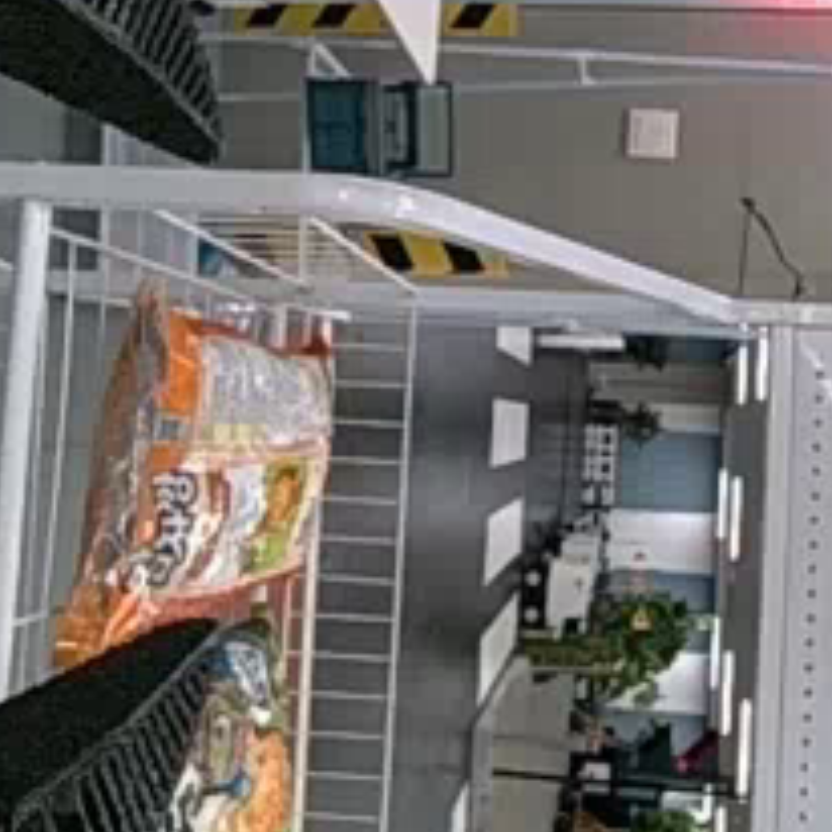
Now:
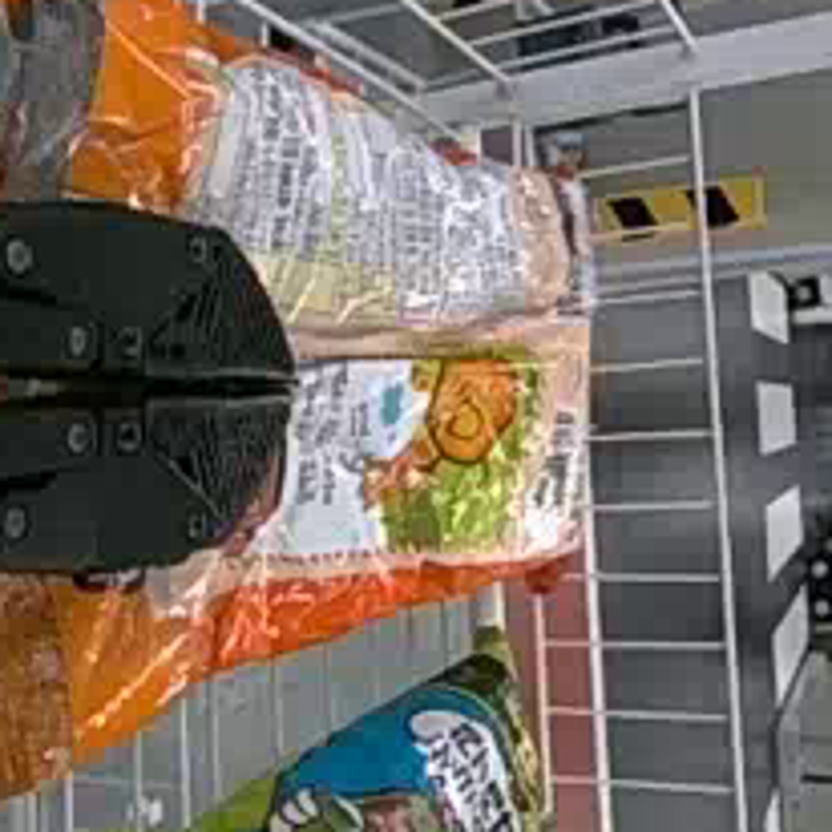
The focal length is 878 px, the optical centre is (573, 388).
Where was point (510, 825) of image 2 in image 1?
[268, 702]
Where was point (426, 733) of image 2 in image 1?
[232, 651]
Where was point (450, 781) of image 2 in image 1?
[243, 674]
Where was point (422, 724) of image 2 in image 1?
[230, 647]
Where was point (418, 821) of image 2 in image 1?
[229, 689]
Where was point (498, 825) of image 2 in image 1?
[263, 700]
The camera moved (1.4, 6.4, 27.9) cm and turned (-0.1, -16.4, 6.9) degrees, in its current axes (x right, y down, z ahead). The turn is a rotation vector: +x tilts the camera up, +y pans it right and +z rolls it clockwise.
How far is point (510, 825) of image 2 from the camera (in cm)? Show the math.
Match in image 1: (268, 702)
Lens distortion: small
Corrected for the turn = (268, 702) rotated by (0.1, 16.4, -6.9) degrees = (567, 703)
Disparity in y = 703 - 825 = -122 px
Pixels from centre = 703 - 388 = 315 px
Depth = (focal length * move down - pixels from centre * move ahead) / disparity = (878 * 6.4 - 315 * 27.9) / (-122) = (5619.2 - 8788.5) / (-122) = -3169.3 / (-122) = 26.0 cm
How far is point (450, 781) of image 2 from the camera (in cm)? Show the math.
Match in image 1: (243, 674)
Lens distortion: small
Corrected for the turn = (243, 674) rotated by (0.1, 16.4, -6.9) degrees = (542, 677)
Disparity in y = 677 - 781 = -104 px
Pixels from centre = 677 - 388 = 289 px
Depth = (focal length * move down - pixels from centre * move ahead) / disparity = (878 * 6.4 - 289 * 27.9) / (-104) = (5619.2 - 8063.1) / (-104) = -2443.9 / (-104) = 23.5 cm
